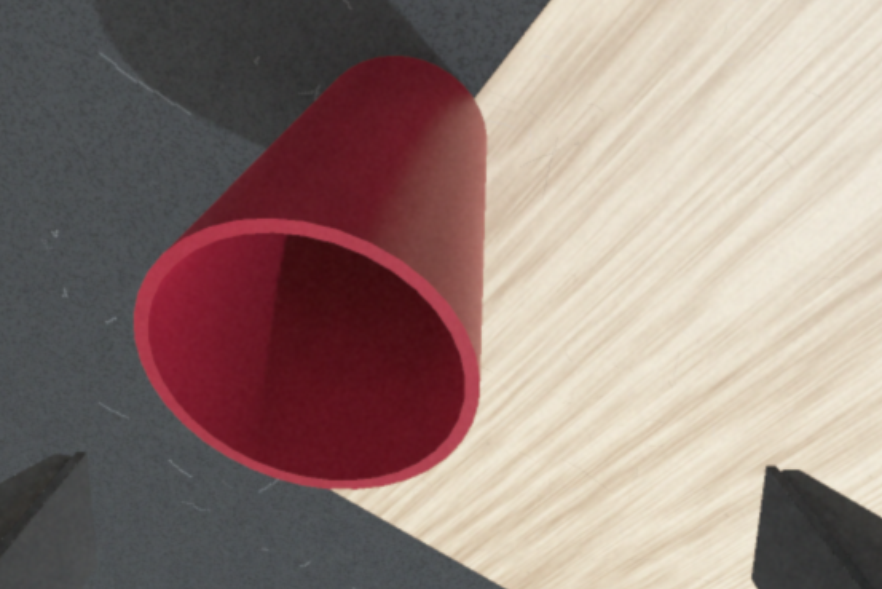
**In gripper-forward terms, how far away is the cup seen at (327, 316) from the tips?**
Along where the gripper points, the separation between its tips and the cup seen at (327, 316) is 13.2 cm.

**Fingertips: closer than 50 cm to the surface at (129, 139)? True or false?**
true

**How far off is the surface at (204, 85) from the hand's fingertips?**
From the fingertips, the distance to the surface at (204, 85) comes to 19.2 cm.

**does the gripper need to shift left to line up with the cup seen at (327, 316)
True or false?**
true

